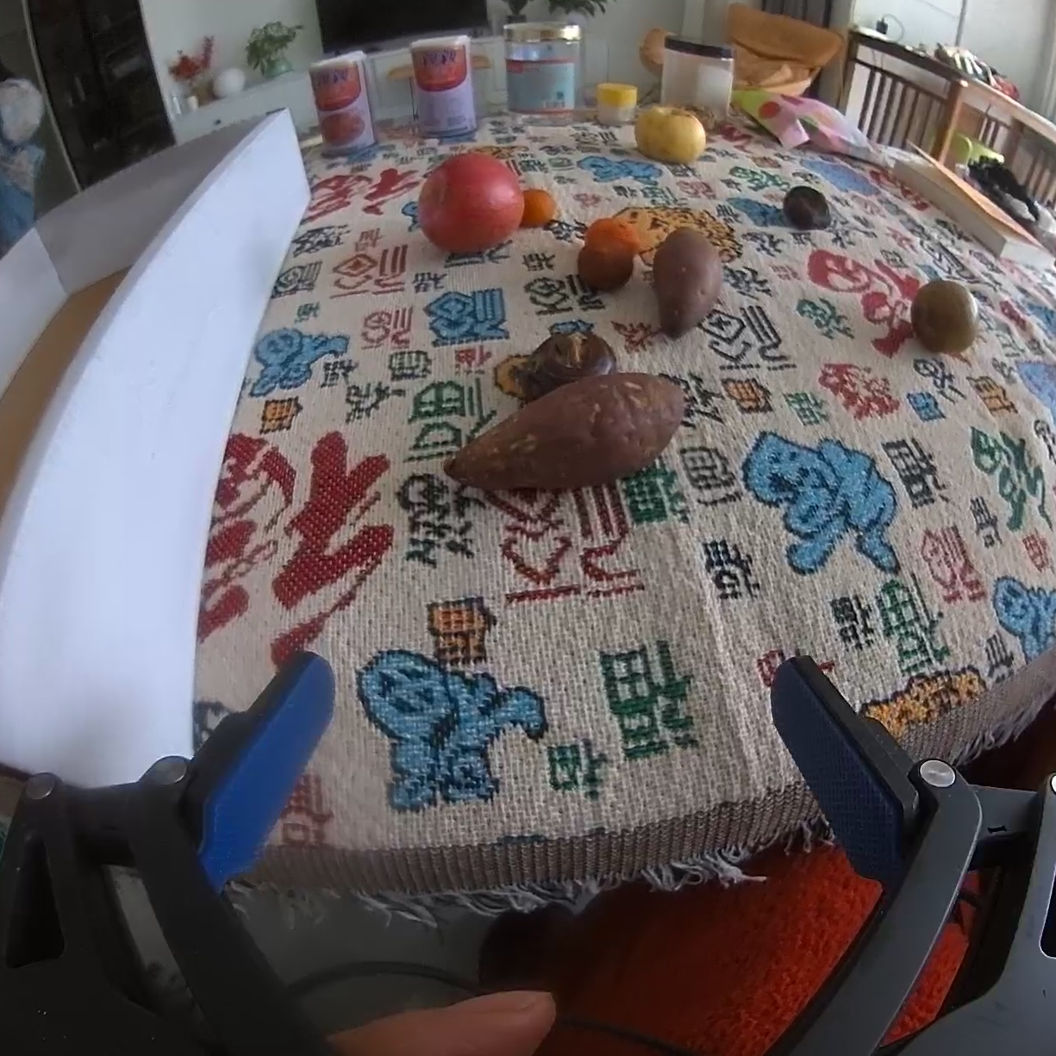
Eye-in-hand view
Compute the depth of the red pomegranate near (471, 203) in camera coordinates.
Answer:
10.5 inches
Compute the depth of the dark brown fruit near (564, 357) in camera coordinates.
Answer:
8.6 inches
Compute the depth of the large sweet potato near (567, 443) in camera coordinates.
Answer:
7.1 inches
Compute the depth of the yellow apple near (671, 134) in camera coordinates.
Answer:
15.0 inches
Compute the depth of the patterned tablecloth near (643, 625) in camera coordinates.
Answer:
6.9 inches
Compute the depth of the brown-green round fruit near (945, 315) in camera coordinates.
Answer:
9.4 inches
